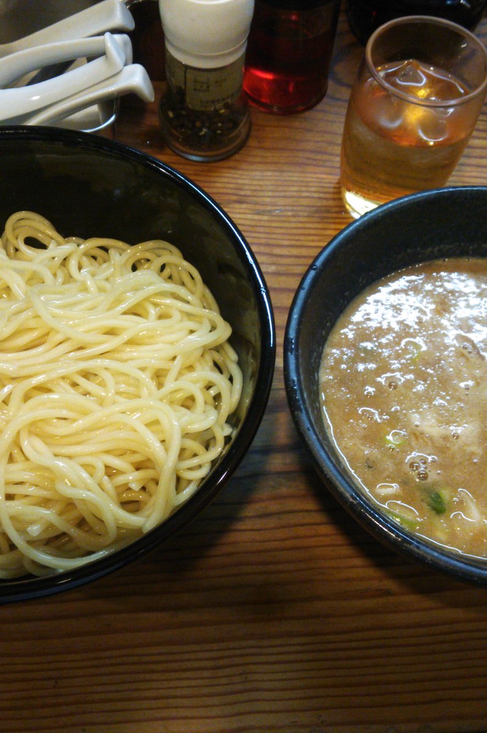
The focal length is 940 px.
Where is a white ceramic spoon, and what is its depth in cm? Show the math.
Pixel: (95, 96)
Edge pixels: (3, 124), (147, 77)
Size in the image = sqrt((147 - 3)**2 + (124 - 77)**2) = 151 px
Actual size ~ 8.1 cm
Distance = focal length * actual size / size in the image = 940 * 8.1 / 151 = 50.4 cm
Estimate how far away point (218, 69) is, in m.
0.53
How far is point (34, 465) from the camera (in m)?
0.44
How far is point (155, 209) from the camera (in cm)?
49.2
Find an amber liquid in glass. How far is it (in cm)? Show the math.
Pixel: (401, 135)
Edge pixels: (350, 210), (445, 71)
Size in the image = sqrt((445 - 350)**2 + (210 - 71)**2) = 168 px
Actual size ~ 9.4 cm
Distance = focal length * actual size / size in the image = 940 * 9.4 / 168 = 52.6 cm
